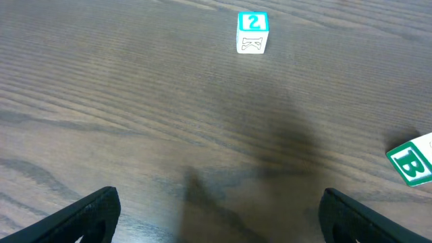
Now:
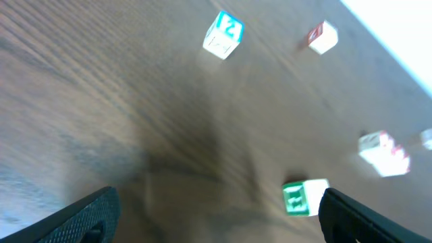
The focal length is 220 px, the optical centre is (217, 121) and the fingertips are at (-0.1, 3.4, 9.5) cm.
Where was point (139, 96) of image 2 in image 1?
[199, 123]
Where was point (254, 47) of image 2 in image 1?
[288, 24]
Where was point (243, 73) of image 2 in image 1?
[288, 55]
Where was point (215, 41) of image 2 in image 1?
[246, 41]
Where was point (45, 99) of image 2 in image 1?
[134, 156]
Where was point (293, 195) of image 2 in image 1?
[406, 160]
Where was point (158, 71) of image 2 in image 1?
[207, 94]
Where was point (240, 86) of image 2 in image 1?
[291, 69]
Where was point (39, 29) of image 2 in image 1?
[113, 106]
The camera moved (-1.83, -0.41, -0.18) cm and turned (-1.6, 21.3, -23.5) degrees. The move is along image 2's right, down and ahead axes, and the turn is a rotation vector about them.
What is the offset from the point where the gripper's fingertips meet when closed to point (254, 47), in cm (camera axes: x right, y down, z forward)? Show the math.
Same point in image 1: (288, 24)
Lens distortion: small, but the parallax is too slight for a reliable depth
Depth by eye ≈ 27.8 cm
Right of the camera = (x − centre x) × depth / focal length = (254 − 217) × 27.8 / 220 = 4.7 cm
Down from the camera = (y − centre y) × depth / focal length = (47 − 121) × 27.8 / 220 = -9.4 cm
Offset = (right, down, depth) − fingertips = (4.7, -9.4, 27.8) − (-0.1, 3.4, 9.5) = (4.8, -12.8, 18.3) cm
Between the fingers? no
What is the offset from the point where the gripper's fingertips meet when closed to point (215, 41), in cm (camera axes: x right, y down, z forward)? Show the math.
Same point in image 1: (246, 41)
Lens distortion: small
Corrected for the turn = (246, 41) rotated by (1.6, -21.3, 23.5) degrees = (197, 36)
Parallax in x = 197 − 215 = -18 px
Pixels from centre = 197 − 217 = -20 px
Depth = (focal length × move right − pixels from centre × move ahead) / parallax = (220 × (-1.83) − (-20) × (-0.18)) / (-18) = (-402.6 − 3.6) / (-18) = -406.2 / (-18) = 22.6 cm
Right of the camera = (x − centre x) × depth / focal length = (215 − 217) × 22.6 / 220 = -0.2 cm
Down from the camera = (y − centre y) × depth / focal length = (41 − 121) × 22.6 / 220 = -8.2 cm
Offset = (right, down, depth) − fingertips = (-0.2, -8.2, 22.6) − (-0.1, 3.4, 9.5) = (-0.1, -11.6, 13.1) cm
Between the fingers? no
